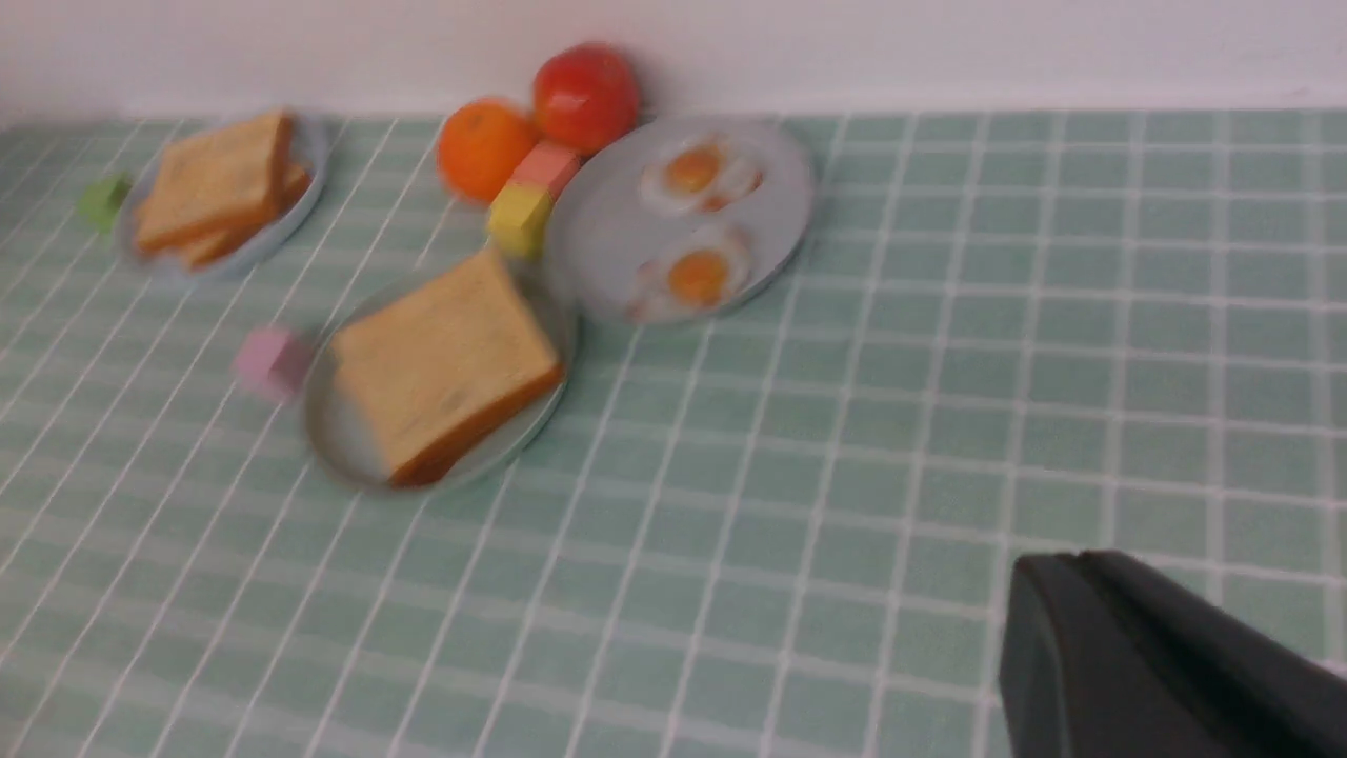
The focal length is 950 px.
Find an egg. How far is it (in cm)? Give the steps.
Position in the image: (703, 175)
Edges: (647, 205), (742, 154)
Apparent size = sqrt((742 - 647)**2 + (205 - 154)**2) = 108 px
Real size ~ 7.7 cm
Depth = focal length * real size / apparent size = 950 * 7.7 / 108 = 67.7 cm
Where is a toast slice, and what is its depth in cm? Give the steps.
Position in the image: (450, 364)
Edges: (364, 418), (536, 322)
Apparent size = sqrt((536 - 364)**2 + (418 - 322)**2) = 197 px
Real size ~ 12.5 cm
Depth = focal length * real size / apparent size = 950 * 12.5 / 197 = 60.3 cm
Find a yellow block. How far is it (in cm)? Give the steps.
Position in the image: (521, 208)
Edges: (510, 251), (526, 184)
Apparent size = sqrt((526 - 510)**2 + (251 - 184)**2) = 69 px
Real size ~ 4.7 cm
Depth = focal length * real size / apparent size = 950 * 4.7 / 69 = 64.7 cm
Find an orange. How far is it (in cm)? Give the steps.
Position in the image: (488, 138)
Edges: (449, 188), (511, 106)
Apparent size = sqrt((511 - 449)**2 + (188 - 106)**2) = 103 px
Real size ~ 7.5 cm
Depth = focal length * real size / apparent size = 950 * 7.5 / 103 = 69.2 cm
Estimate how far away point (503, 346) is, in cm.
58.8
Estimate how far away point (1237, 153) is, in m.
0.571
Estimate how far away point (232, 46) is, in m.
0.809
